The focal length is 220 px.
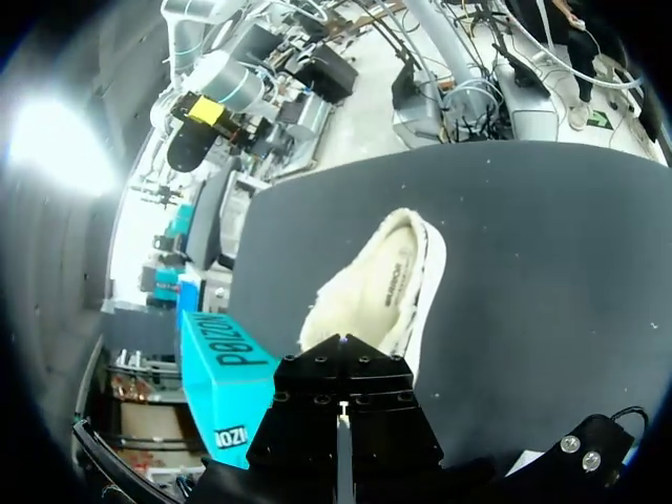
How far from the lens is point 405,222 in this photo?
23.4cm

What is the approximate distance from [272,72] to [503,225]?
240.6 cm

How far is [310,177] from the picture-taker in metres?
0.465

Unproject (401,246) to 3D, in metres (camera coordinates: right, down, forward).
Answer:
(0.065, -0.013, 0.237)

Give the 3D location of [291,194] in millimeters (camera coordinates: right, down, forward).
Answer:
(-119, -151, 502)

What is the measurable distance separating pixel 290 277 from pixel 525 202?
1.344 ft

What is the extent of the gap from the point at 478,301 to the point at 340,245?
223 mm

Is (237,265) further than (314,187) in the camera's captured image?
Yes

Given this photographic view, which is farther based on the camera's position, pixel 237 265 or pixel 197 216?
pixel 197 216

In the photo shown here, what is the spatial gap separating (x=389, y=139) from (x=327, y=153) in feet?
2.017

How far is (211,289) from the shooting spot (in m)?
1.198

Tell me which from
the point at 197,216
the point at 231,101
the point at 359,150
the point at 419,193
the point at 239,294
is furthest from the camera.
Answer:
the point at 197,216

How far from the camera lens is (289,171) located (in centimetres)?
195.9

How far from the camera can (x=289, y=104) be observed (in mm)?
1617

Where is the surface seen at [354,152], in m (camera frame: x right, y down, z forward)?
(0.092, -0.773, 1.498)

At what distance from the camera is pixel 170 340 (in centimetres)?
122.9

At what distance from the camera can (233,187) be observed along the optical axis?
3.790ft

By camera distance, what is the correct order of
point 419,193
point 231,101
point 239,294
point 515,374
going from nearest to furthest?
point 515,374 → point 419,193 → point 231,101 → point 239,294

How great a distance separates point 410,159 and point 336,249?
0.183 metres

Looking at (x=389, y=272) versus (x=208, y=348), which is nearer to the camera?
(x=389, y=272)

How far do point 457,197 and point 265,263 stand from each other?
0.440 metres

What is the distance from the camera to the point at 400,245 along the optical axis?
238mm

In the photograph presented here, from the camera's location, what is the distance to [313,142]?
5.871 ft
